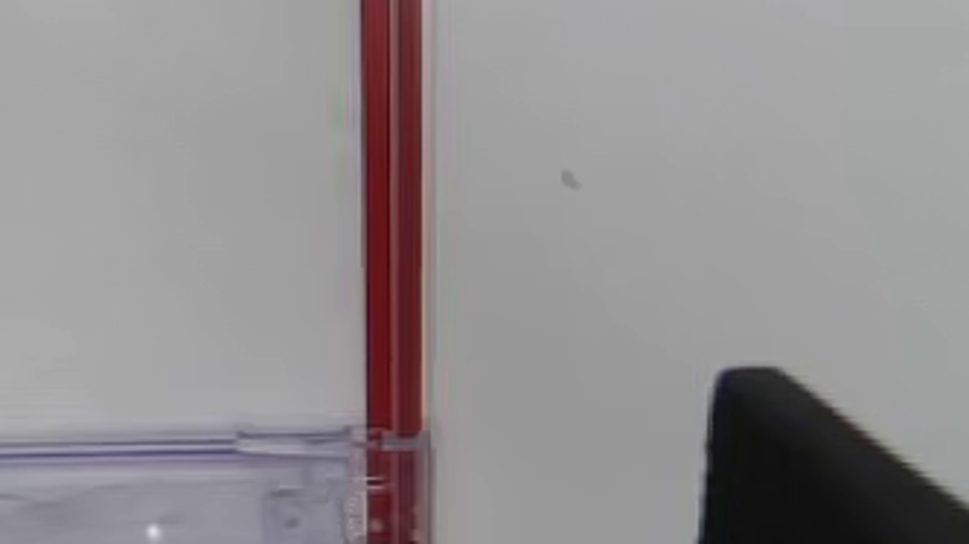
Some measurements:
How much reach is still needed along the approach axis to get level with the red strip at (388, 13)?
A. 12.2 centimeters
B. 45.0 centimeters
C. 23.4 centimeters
A.
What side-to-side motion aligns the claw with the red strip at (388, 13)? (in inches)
Right: 0.7 inches
